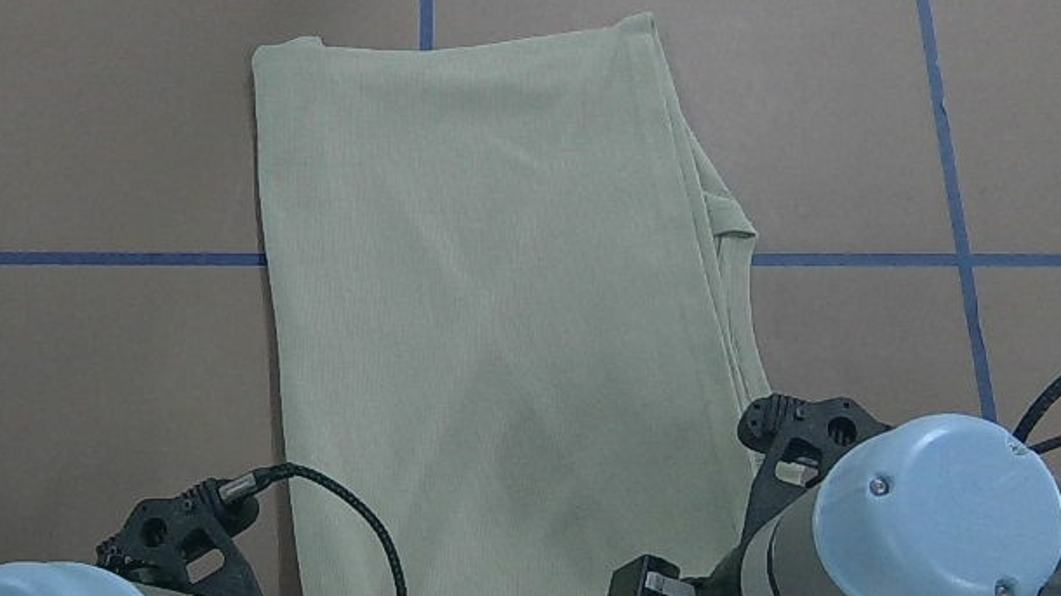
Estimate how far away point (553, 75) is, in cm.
94.0
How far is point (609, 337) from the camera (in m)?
0.870
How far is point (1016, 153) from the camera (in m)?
0.936
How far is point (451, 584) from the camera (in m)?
0.793
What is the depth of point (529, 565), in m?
0.813
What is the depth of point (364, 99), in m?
0.928
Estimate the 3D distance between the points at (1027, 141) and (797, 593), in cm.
59.8
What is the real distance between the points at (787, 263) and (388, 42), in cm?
35.7
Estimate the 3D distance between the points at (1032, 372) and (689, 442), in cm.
25.6
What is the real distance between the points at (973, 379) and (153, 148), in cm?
63.0
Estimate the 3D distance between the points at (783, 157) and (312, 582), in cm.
48.7
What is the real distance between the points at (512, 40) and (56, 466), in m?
0.477
